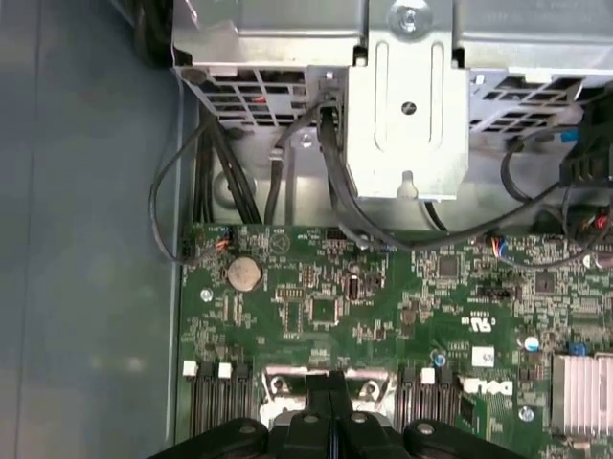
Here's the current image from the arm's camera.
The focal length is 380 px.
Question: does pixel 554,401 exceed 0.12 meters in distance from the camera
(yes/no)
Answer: Yes

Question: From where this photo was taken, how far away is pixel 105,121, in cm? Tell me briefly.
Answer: Seen from the camera, pixel 105,121 lies at a depth of 15.3 centimeters.

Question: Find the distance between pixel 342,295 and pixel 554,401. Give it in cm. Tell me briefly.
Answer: From pixel 342,295 to pixel 554,401 it is 13.8 centimeters.

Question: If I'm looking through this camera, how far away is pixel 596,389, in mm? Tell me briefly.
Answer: The distance between the lens and pixel 596,389 is 215 millimeters.

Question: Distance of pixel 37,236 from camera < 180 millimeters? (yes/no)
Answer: Yes

